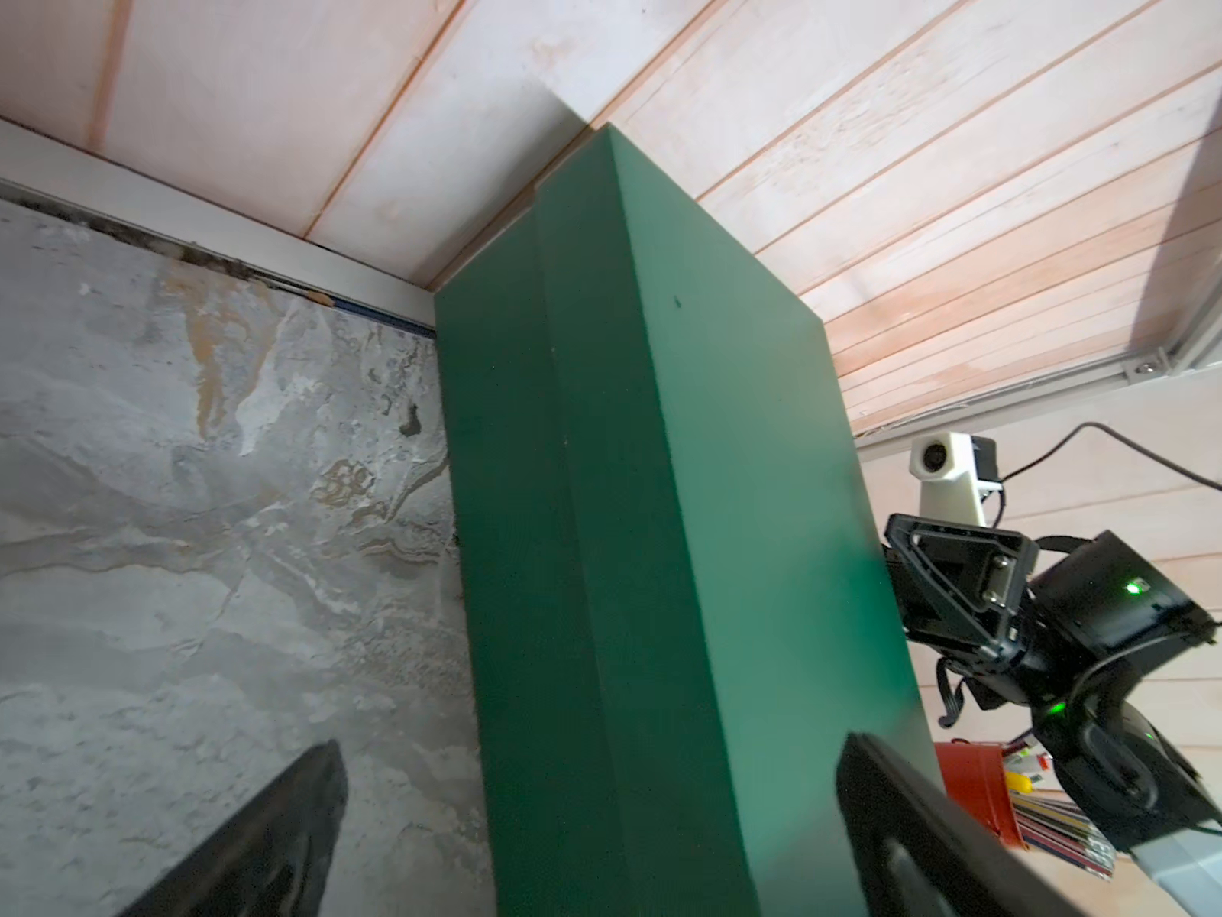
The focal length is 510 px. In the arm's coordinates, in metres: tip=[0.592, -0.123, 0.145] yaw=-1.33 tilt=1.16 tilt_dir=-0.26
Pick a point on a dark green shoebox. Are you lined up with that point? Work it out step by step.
Dark green shoebox: at (665, 554)
Spot straight below the gripper: (315, 753)
Error right in the image ≈ 0.045 m
Error up in the image ≈ 0.050 m
Image right, in the arm's axes = (cos(yaw), sin(yaw)) = (cos(-1.33), sin(-1.33)) = (0.238, -0.971)
Image up, in the arm's axes = (-sin(yaw), cos(yaw)) = (0.971, 0.238)
Move = error right * image right + error up * image up = 0.045 * (0.238, -0.971) + 0.050 * (0.971, 0.238) = (0.059, -0.032) m
Goal = tip + move = (0.592, -0.123) + (0.059, -0.032) = (0.651, -0.155) m
Distance to move = sqrt(0.059^2 + (-0.032)^2) = 0.067 m
Lined up (within 0.02 m)? 0.067 >= 0.02, so no
